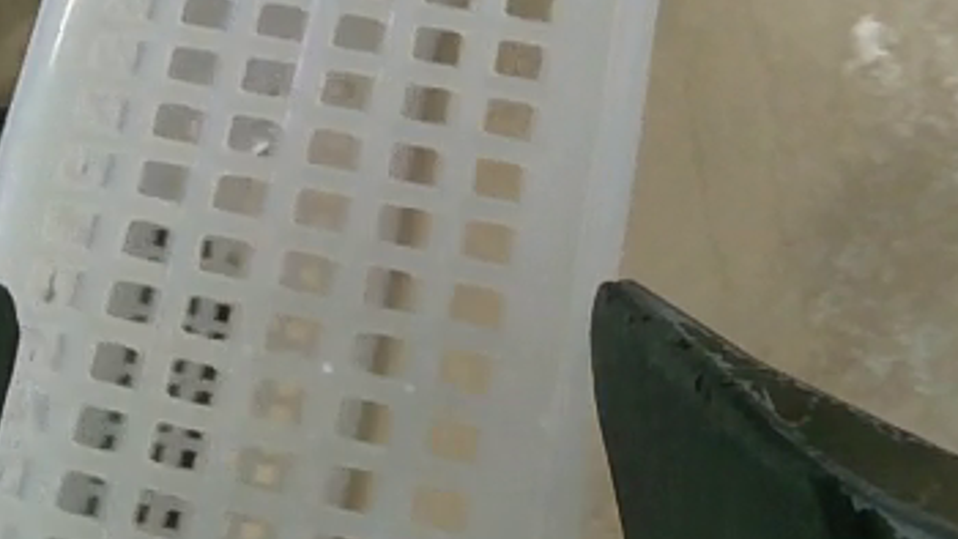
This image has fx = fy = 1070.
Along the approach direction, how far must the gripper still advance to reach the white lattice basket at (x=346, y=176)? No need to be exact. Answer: Around 0.03 metres to go.
